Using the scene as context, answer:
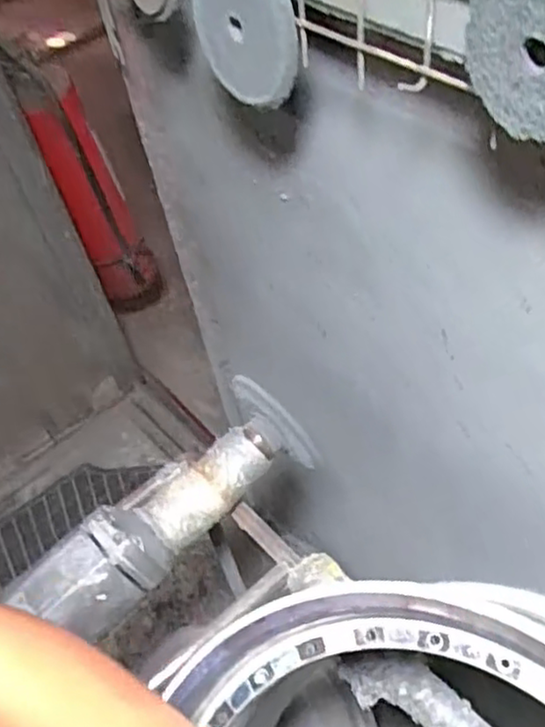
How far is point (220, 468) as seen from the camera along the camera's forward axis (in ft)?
2.333

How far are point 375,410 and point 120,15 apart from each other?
0.498m

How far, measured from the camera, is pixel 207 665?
1.575 feet

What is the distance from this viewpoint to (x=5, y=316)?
4.824 ft

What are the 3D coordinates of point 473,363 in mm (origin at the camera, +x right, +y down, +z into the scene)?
(195, 0, 653)

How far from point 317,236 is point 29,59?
0.917m

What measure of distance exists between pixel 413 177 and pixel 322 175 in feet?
0.344

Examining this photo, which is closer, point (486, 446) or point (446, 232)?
point (446, 232)

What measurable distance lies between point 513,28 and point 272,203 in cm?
40.6

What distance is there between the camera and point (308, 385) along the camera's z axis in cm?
91.7

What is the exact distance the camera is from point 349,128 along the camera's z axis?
1.923ft

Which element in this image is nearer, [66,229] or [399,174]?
[399,174]

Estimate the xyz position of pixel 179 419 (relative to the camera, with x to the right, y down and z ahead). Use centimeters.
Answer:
(-23.2, 14.4, 173.7)

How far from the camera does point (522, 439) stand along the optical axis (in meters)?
0.673

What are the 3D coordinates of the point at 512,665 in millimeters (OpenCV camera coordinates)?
(150, 190, 410)

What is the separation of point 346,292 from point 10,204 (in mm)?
885

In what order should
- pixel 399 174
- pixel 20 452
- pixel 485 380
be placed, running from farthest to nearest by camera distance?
pixel 20 452, pixel 485 380, pixel 399 174

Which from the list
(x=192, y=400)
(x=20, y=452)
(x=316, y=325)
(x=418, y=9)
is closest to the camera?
(x=418, y=9)

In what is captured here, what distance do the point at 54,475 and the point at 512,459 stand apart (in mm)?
1231

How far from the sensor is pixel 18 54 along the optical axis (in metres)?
1.338

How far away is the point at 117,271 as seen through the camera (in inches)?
62.93

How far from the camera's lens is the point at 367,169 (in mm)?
608

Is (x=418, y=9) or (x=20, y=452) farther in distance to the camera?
(x=20, y=452)
